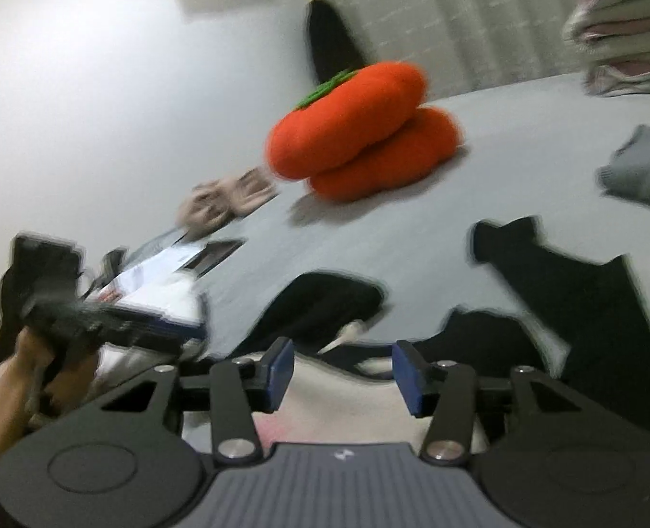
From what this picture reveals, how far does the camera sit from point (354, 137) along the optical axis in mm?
558

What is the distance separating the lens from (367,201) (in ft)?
2.070

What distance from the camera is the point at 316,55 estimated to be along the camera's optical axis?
86.34 inches

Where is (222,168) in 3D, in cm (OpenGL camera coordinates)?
(-58.5, 54.1, -193.1)

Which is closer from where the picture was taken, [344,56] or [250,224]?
[250,224]

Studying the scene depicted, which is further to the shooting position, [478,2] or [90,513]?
[478,2]

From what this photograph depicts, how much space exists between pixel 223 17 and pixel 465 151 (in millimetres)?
2007

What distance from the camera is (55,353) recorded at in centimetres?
24.1

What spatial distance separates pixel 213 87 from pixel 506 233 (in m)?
2.000

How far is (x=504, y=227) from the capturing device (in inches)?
13.30

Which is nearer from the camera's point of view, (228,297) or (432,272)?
(432,272)

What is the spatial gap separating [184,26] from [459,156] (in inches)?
75.77

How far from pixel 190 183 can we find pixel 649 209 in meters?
1.927

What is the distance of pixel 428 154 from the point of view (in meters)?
0.597

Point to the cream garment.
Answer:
(353, 405)

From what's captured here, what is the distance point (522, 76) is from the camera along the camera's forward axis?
5.584 ft

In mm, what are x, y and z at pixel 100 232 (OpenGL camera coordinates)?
(-1109, 152, -1513)

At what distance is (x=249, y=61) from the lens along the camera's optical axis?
198.1cm
